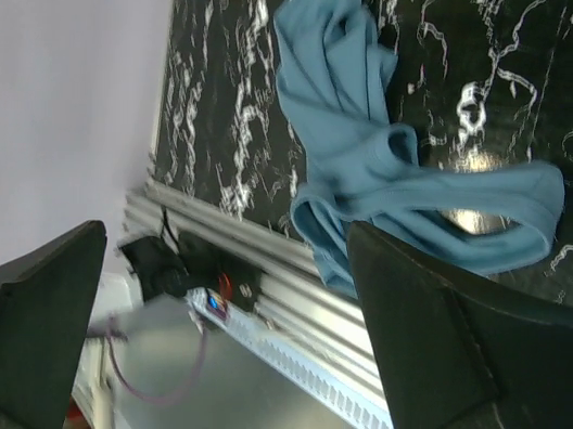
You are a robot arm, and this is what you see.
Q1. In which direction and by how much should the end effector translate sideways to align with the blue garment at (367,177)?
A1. With respect to the gripper tips, the lateral displacement of the blue garment at (367,177) is 134 mm to the right.

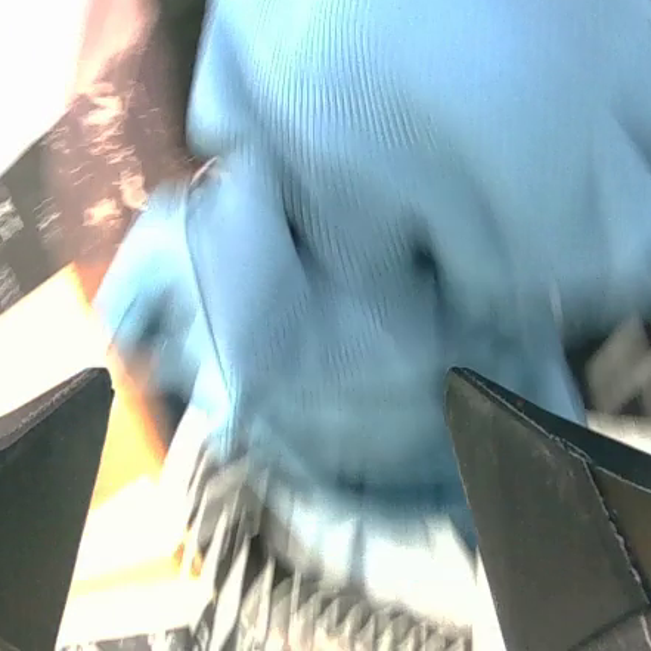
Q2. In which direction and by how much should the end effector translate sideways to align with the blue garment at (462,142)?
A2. With respect to the gripper tips, the lateral displacement of the blue garment at (462,142) is 38 mm to the right.

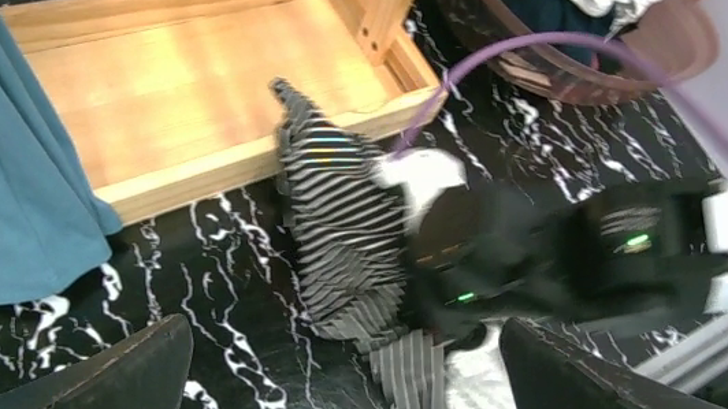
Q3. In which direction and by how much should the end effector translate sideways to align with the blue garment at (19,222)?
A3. With respect to the gripper tips, the lateral displacement of the blue garment at (19,222) is 256 mm to the left.

